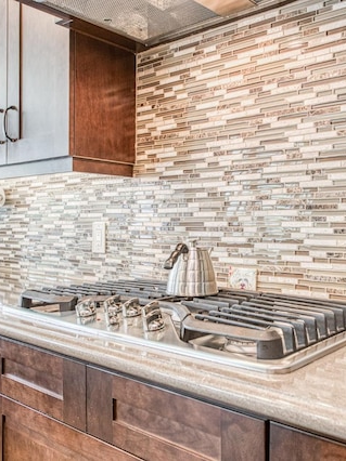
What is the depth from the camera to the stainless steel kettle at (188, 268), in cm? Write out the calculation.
Edge pixels: (191, 240), (191, 297)
Actual size parallel to the image plane ≈ 15.2 cm
Apparent size = 297 - 240 = 57 px
Focal length ≈ 450 px
Distance = focal length · actual size / apparent size = 450 · 15.2 / 57 = 120.0 cm
